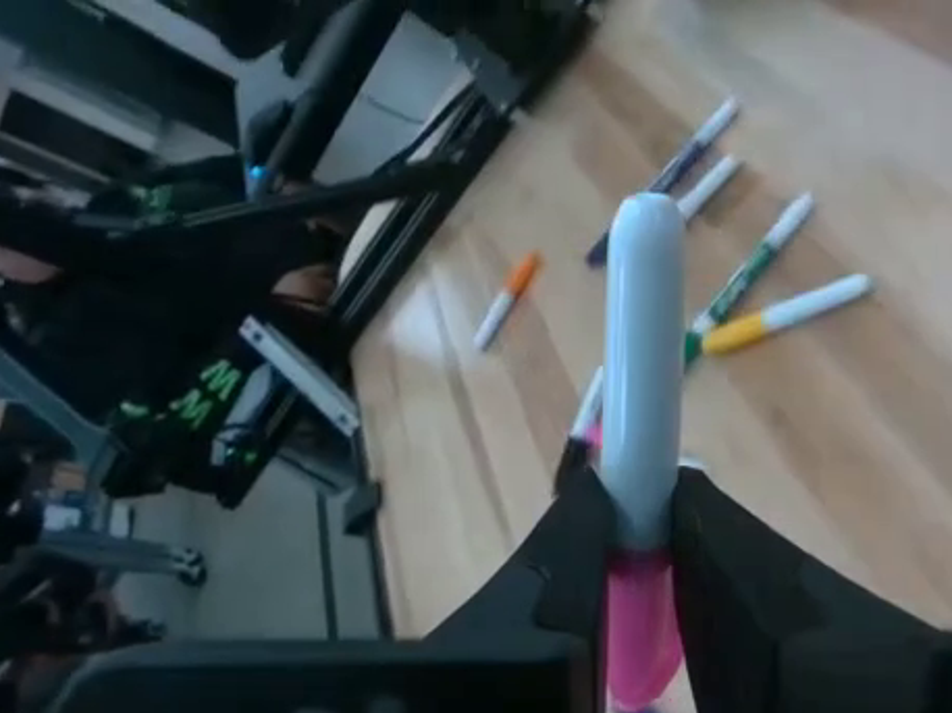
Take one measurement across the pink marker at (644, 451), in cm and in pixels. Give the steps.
Physical span ≈ 1.1 cm
Opposite edges: (601, 451), (678, 452)
Span in the image = √((678 - 601)² + (452 - 451)²) = 77 px
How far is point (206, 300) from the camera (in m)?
0.63
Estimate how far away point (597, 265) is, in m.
0.46
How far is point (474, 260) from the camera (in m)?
0.59
